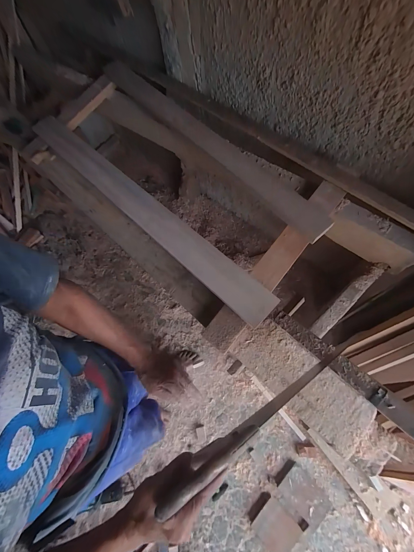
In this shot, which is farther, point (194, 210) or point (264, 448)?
point (194, 210)

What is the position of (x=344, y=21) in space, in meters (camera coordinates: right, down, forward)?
(0.326, -0.605, 0.533)

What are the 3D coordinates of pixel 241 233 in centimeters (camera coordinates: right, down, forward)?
(22.6, -27.8, 146.9)

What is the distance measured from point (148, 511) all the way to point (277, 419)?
1.022 m

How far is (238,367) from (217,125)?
887 millimetres

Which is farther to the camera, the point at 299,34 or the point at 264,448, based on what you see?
the point at 264,448

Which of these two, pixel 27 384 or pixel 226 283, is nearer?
pixel 27 384

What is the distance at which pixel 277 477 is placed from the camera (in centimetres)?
101.7

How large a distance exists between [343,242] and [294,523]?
46.25 inches

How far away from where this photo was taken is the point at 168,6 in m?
0.740

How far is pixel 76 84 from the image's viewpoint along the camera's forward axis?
1.101 metres

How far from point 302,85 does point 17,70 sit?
1676 mm

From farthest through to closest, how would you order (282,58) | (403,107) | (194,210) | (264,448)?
(194,210)
(264,448)
(282,58)
(403,107)

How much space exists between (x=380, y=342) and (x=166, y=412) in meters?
1.021

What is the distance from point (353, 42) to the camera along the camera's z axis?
0.547 m

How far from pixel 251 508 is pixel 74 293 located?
4.097ft

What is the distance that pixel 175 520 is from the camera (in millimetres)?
281

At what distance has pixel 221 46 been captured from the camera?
759 mm

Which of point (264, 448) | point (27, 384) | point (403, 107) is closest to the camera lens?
point (27, 384)

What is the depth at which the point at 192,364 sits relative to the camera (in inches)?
45.43

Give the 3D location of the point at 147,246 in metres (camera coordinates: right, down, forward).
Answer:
(-0.197, -0.098, 0.744)

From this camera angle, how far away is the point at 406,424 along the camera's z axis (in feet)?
1.650

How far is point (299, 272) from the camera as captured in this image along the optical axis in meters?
1.348
